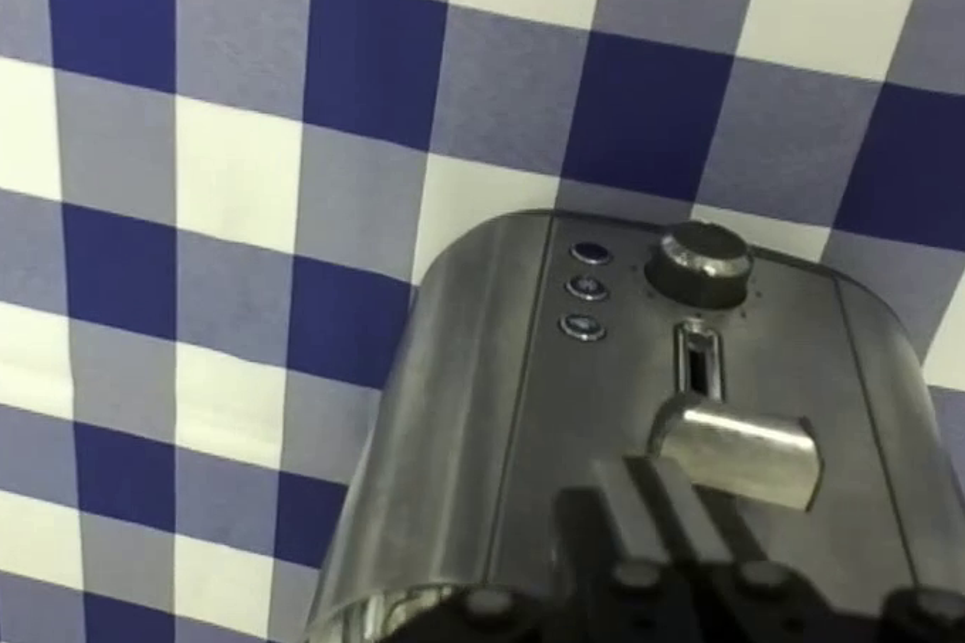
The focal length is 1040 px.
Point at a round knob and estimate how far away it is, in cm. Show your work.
Position in the image: (703, 266)
Edge pixels: (651, 252), (749, 276)
Span in the image = √((749 - 651)² + (276 - 252)²) = 101 px
Actual span ≈ 2.5 cm
Depth = focal length × actual span / span in the image = 1040 × 2.5 / 101 = 25.7 cm
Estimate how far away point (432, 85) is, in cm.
30.9
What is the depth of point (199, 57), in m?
0.317
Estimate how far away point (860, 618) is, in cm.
12.7
